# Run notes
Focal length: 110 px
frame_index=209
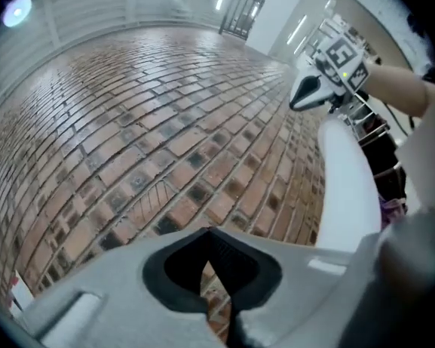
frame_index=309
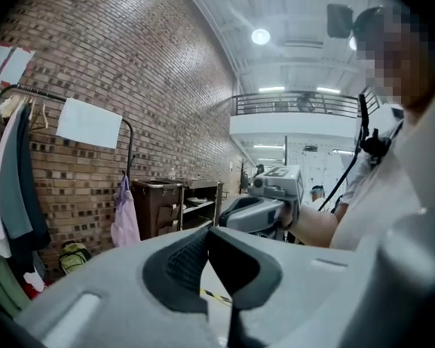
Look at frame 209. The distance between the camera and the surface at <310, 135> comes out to 0.599 meters.
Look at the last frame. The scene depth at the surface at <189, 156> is 1.771 meters.
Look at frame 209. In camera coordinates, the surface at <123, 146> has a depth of 0.228 meters.
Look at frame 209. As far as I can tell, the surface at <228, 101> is 0.421 meters from the camera.
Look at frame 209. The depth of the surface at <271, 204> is 0.310 meters.
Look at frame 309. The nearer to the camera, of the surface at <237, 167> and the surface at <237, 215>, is the surface at <237, 215>.
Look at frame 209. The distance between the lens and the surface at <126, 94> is 0.282 meters.
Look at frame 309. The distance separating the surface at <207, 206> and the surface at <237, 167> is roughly 3.032 meters.
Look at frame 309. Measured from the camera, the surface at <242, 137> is 3.664 meters away.
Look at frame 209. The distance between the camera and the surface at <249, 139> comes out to 0.373 meters.
